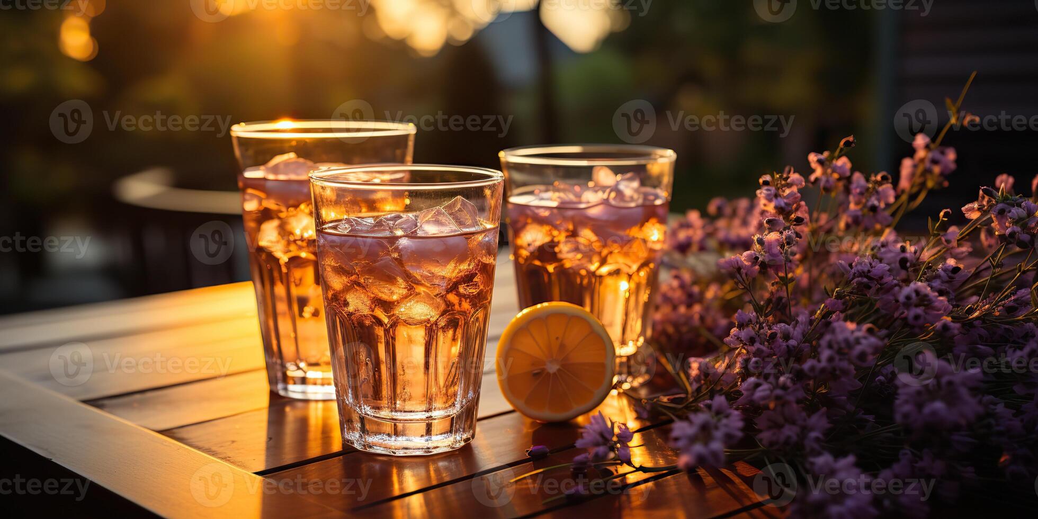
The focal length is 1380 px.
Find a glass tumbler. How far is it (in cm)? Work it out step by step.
Location: (408, 300)
Edge pixels: (406, 165), (408, 454)
Size in pixels = √((408 − 406)² + (454 − 165)²) = 289 px
Real size ≈ 12.2 cm
Depth = focal length × real size ÷ size in pixels = 1380 × 12.2 ÷ 289 = 58.3 cm
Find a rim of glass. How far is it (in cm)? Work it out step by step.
Location: (473, 182)
Edge pixels: (310, 175), (502, 177)
Size in pixels = √((502 − 310)² + (177 − 175)²) = 192 px
Real size ≈ 8.3 cm
Depth = focal length × real size ÷ size in pixels = 1380 × 8.3 ÷ 192 = 59.7 cm
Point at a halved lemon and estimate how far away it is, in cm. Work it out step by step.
Location: (554, 361)
Edge pixels: (527, 415), (582, 309)
Size in pixels = √((582 − 527)² + (415 − 309)²) = 119 px
Real size ≈ 5.4 cm
Depth = focal length × real size ÷ size in pixels = 1380 × 5.4 ÷ 119 = 62.6 cm
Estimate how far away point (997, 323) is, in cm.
55.6
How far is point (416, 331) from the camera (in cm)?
58.2
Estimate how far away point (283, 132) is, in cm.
66.5
